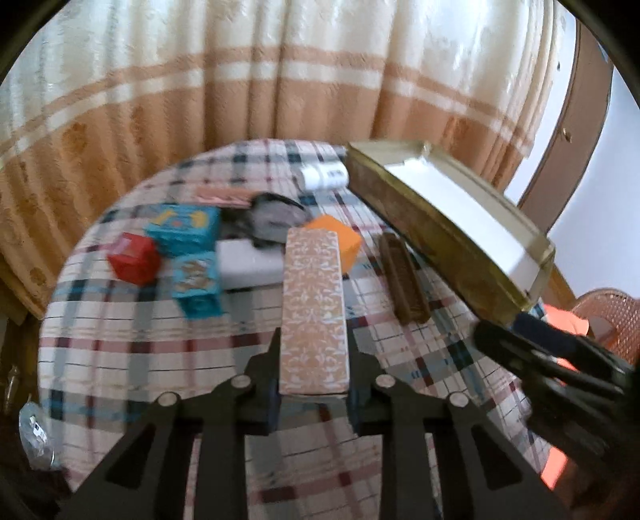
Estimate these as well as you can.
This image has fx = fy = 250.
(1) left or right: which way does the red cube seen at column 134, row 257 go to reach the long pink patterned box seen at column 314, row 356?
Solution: Right.
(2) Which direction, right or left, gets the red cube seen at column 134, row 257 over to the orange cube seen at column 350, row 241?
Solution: Right.
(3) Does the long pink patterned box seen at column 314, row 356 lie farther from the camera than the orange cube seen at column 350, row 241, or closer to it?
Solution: Closer.
